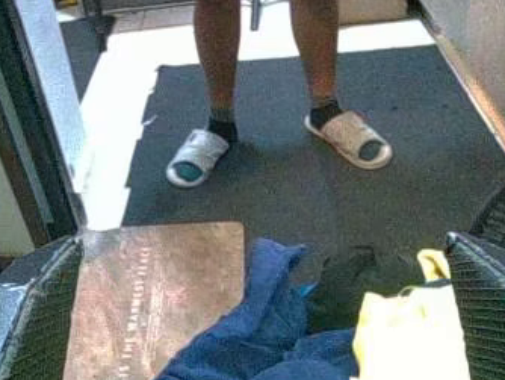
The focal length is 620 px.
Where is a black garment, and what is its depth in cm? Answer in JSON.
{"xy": [359, 271], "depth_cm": 46.1}
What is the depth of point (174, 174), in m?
1.362
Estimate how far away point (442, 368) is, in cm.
34.2
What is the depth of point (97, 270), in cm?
119.0
